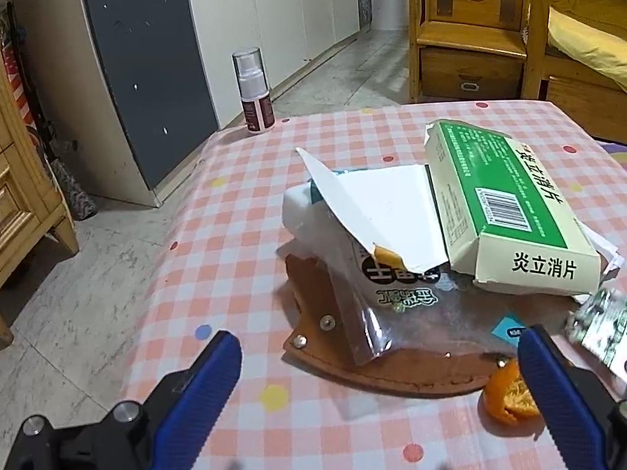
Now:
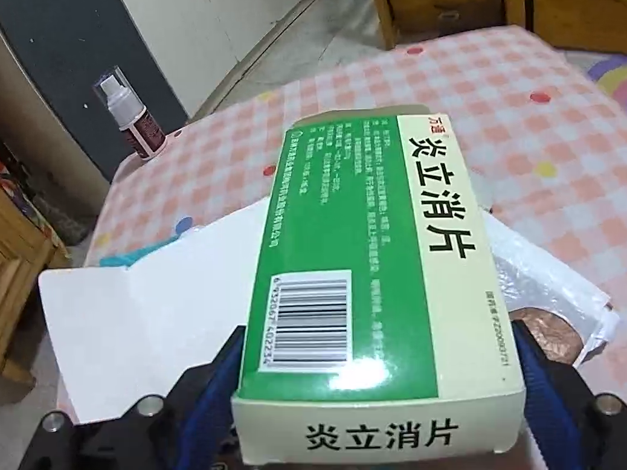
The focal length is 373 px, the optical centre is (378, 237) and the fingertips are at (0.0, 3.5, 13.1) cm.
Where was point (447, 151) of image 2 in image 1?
[535, 160]
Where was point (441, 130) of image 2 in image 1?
[529, 151]
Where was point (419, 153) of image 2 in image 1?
[523, 157]
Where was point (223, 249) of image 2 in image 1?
[398, 183]
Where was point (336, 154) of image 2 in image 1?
[480, 144]
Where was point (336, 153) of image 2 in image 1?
[480, 144]
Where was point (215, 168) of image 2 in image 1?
[335, 149]
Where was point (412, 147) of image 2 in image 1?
[518, 154]
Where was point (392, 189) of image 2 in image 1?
[518, 168]
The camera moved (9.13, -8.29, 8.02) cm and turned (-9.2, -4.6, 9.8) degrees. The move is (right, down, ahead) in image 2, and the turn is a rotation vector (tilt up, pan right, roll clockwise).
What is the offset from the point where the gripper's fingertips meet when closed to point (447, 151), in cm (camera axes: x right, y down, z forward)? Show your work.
Match in image 1: (535, 160)
Lens distortion: too large to triangulate
Depth by eye ≈ 15.5 cm
Right of the camera = (x - centre x) * depth / focal length = (447 - 378) * 15.5 / 373 = 2.9 cm
Down from the camera = (y - centre y) * depth / focal length = (151 - 237) * 15.5 / 373 = -3.6 cm
From the fingertips = (right, down, depth) - fingertips = (2.9, -3.6, 15.5) - (0.0, 3.5, 13.1) = (2.9, -7.1, 2.4) cm
Is that point where the fingertips would close? no
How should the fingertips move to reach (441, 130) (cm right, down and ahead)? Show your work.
Match in image 1: (529, 151)
Lens distortion: too large to triangulate
Depth by eye ≈ 16.5 cm
Right of the camera ≈ 2.9 cm
Down from the camera ≈ -4.9 cm
From the fingertips = (right, down, depth) - fingertips = (2.9, -4.9, 16.5) - (0.0, 3.5, 13.1) = (2.9, -8.4, 3.4) cm
Is that point where the fingertips would close? no
